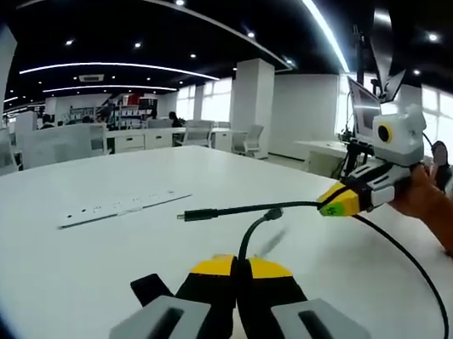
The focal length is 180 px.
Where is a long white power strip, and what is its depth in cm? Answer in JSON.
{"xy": [128, 205], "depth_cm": 29.1}
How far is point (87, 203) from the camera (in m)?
0.260
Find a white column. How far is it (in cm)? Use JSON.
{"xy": [255, 77], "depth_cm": 382.9}
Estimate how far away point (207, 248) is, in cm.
21.4
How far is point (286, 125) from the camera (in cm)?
479.2
